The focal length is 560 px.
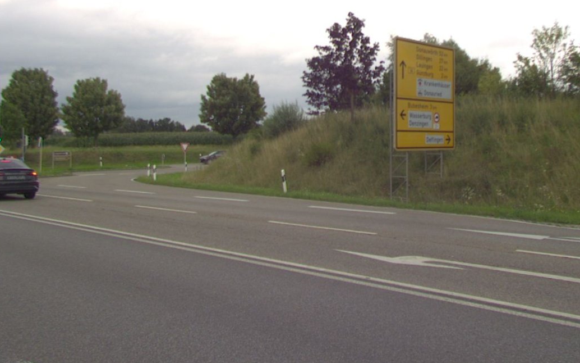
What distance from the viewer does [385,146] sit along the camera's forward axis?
85.2ft

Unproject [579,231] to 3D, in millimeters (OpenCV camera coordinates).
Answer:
(5960, 1004, 11180)

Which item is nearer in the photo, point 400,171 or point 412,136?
point 412,136

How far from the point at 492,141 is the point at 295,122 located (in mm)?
16988

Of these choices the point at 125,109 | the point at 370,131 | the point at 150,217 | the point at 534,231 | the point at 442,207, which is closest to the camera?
the point at 534,231

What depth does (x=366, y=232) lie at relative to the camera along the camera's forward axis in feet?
36.5

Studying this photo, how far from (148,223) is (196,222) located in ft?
3.46

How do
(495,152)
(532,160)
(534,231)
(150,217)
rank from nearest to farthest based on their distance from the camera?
(534,231)
(150,217)
(532,160)
(495,152)

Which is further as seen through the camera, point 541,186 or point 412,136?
point 412,136

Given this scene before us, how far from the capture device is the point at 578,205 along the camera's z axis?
15.4 m

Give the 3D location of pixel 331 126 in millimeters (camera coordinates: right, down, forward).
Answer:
(2613, -3337, 34352)

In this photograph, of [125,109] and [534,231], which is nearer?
[534,231]

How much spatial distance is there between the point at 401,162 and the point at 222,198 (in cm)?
774

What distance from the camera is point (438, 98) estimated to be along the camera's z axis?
2078 centimetres

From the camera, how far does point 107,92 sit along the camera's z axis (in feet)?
253

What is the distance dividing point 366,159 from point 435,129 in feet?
16.2

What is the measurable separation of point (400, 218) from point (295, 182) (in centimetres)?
1369

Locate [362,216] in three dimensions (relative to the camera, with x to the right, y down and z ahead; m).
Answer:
(1.91, 0.88, 14.63)

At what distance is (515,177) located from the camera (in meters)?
18.7

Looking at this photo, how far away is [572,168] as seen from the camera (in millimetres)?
17199

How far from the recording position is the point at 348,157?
88.4 feet

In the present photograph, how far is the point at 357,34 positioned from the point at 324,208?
15314mm

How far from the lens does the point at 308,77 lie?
176 ft
